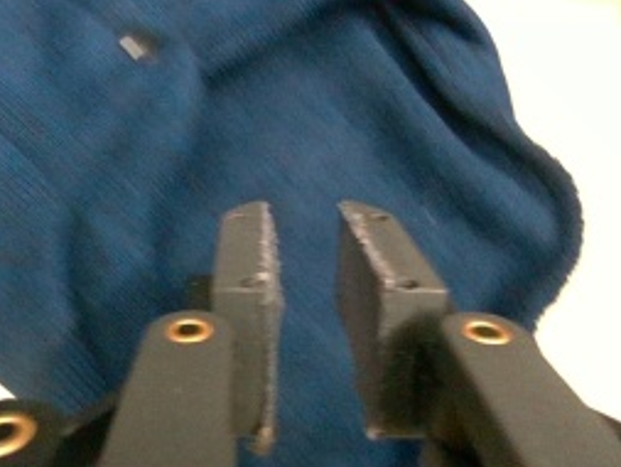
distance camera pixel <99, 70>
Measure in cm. 18 cm
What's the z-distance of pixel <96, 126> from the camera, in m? 0.17 m
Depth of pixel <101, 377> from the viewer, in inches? 6 in
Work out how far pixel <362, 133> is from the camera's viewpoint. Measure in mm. 205 mm
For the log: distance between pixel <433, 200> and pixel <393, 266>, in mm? 123 mm
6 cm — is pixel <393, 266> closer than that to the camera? Nope
